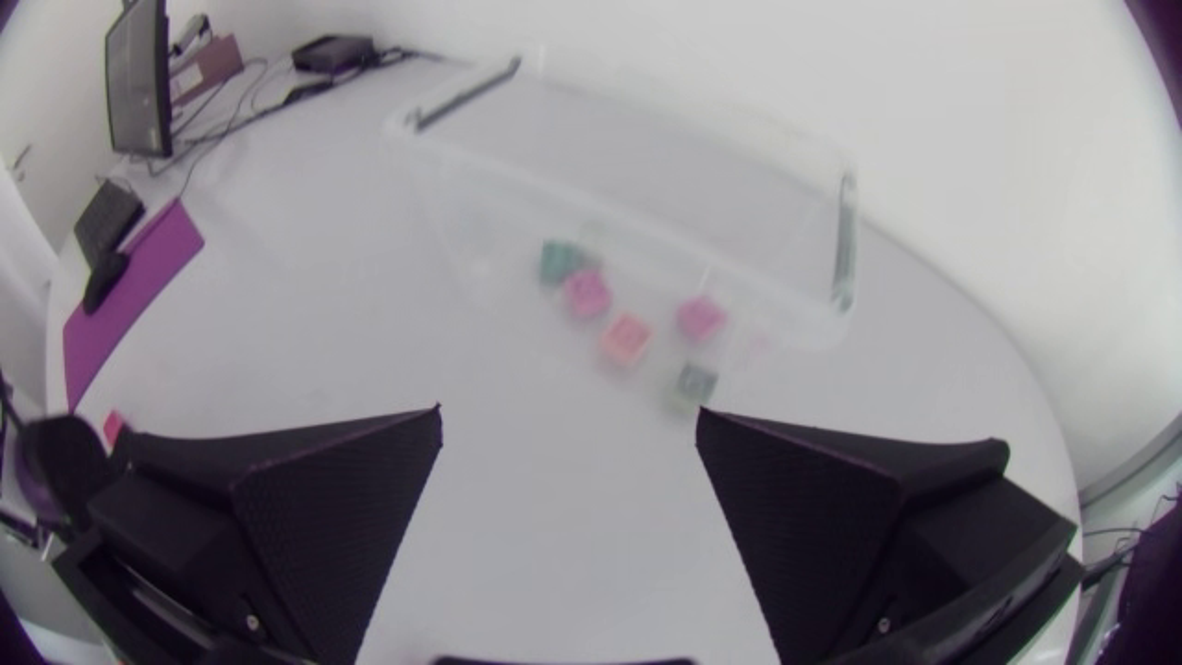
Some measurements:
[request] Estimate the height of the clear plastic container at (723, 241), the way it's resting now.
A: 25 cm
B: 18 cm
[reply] B
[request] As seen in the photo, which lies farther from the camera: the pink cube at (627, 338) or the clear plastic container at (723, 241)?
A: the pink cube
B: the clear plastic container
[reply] B
